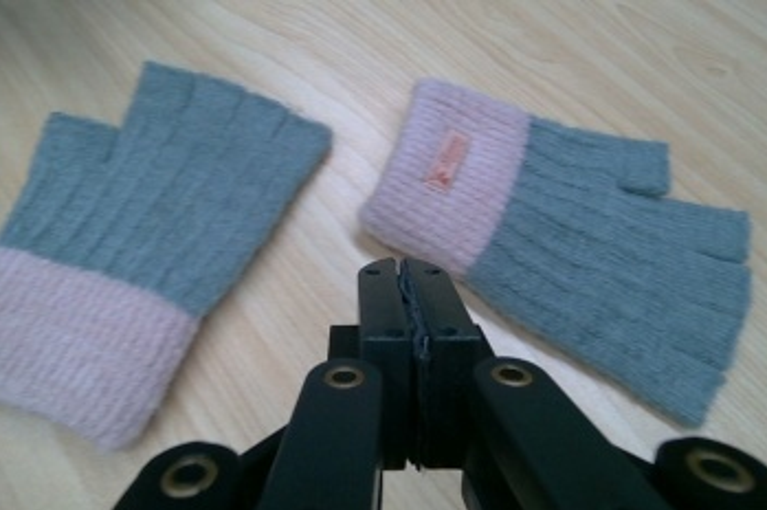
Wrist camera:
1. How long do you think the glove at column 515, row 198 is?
0.154 m
